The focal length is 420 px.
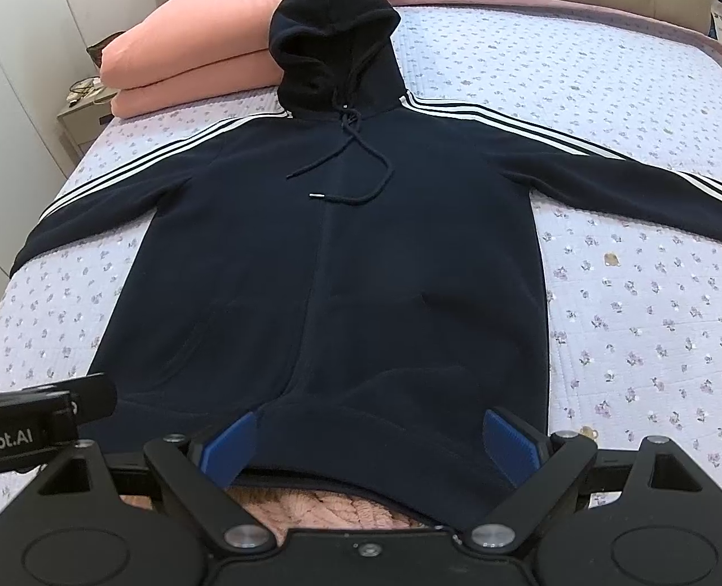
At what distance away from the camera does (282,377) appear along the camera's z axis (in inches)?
15.40

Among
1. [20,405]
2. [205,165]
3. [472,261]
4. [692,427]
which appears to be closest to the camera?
[20,405]

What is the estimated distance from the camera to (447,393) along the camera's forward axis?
349 mm

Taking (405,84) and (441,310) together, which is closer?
(441,310)

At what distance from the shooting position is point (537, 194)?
0.500 metres

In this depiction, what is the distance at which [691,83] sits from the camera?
69.9cm

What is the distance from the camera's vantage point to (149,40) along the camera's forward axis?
2.193 ft

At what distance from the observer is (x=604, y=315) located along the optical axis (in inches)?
15.25

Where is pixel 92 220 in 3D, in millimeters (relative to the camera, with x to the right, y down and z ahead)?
(-428, -121, 571)

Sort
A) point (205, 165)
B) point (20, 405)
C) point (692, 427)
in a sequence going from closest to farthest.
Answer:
point (20, 405) < point (692, 427) < point (205, 165)

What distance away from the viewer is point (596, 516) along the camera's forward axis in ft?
0.177

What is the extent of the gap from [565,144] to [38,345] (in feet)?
2.669

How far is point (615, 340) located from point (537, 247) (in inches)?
5.37

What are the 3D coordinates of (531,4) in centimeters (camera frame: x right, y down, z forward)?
(47.8, -84.3, 94.1)

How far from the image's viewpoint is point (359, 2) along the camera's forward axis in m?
0.606

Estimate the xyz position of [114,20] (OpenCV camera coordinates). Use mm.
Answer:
(-1006, -1128, 1240)

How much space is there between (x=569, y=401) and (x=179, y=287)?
17.26 inches

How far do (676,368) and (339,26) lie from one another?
0.702 metres

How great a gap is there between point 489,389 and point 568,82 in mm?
674

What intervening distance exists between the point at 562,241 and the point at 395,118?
33.0 cm

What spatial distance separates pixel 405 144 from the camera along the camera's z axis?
1.915ft

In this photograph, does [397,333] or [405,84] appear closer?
[397,333]

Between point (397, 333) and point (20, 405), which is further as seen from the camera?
point (397, 333)
